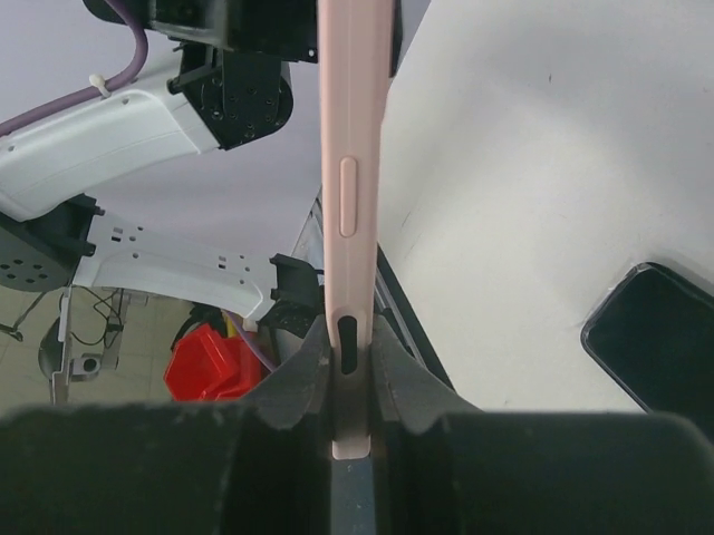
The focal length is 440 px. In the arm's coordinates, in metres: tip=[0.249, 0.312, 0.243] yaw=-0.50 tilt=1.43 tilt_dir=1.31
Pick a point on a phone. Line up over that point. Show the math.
Phone: pixel (650, 333)
Where the gripper would land: (683, 378)
Error right in the picture ≈ -0.010 m
Error up in the picture ≈ 0.029 m
Picture right, in the arm's axes = (cos(yaw), sin(yaw)) = (cos(-0.50), sin(-0.50)) = (0.878, -0.479)
Picture up, in the arm's axes = (-sin(yaw), cos(yaw)) = (0.479, 0.878)
Move = error right * picture right + error up * picture up = -0.010 * (0.878, -0.479) + 0.029 * (0.479, 0.878) = (0.005, 0.030) m
Goal = tip + move = (0.249, 0.312) + (0.005, 0.030) = (0.254, 0.342) m
Distance to move = sqrt(0.005^2 + 0.030^2) = 0.030 m
Lined up before moving (within 0.02 m)? 0.030 >= 0.02, so no
